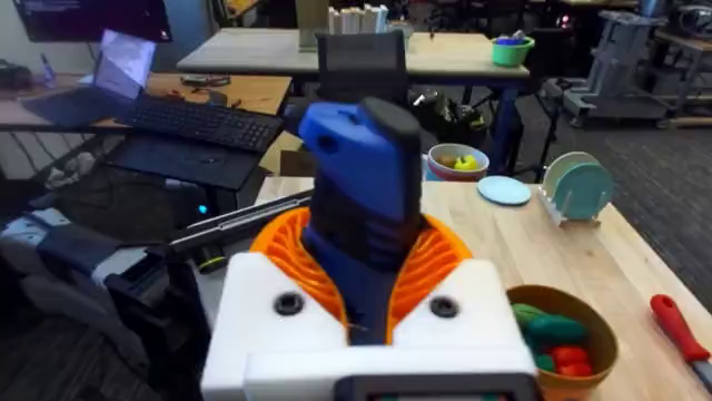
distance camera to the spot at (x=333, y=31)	2.4 meters
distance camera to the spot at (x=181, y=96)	1.7 meters
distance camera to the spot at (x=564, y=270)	0.7 meters
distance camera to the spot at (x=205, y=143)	1.1 meters
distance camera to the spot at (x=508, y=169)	2.6 meters
